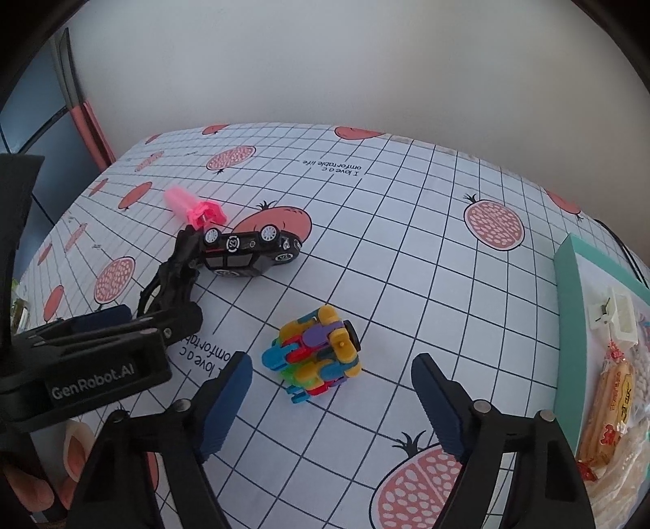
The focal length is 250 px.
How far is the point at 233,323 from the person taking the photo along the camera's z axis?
14.4cm

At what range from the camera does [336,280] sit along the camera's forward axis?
15.6 centimetres

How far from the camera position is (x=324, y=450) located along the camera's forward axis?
10.2 cm

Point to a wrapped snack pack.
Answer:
[613, 407]

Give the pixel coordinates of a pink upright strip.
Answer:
[86,132]

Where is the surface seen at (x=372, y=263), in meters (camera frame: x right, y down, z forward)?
(0.029, -0.014, 0.161)

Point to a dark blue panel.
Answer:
(45, 134)

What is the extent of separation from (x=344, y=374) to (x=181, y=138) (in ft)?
1.70

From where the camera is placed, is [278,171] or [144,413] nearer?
[144,413]

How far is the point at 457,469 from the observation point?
0.09 m

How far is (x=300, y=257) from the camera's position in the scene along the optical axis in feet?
0.55

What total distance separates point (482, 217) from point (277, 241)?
0.17 meters

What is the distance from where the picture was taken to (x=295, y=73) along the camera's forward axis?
0.945ft

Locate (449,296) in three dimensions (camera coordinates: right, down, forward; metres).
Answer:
(0.075, 0.007, 0.142)

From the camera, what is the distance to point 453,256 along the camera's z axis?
159 mm

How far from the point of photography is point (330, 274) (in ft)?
0.52

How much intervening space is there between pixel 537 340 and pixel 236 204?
0.861ft

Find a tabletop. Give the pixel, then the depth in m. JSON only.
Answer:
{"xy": [407, 252], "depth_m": 0.163}

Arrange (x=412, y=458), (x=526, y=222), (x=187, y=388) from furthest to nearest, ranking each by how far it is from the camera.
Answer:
(x=526, y=222) → (x=187, y=388) → (x=412, y=458)

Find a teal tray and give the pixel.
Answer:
(566, 309)

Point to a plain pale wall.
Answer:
(345, 60)

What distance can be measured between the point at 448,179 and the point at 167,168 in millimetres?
379

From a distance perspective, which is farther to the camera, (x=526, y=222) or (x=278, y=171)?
(x=278, y=171)
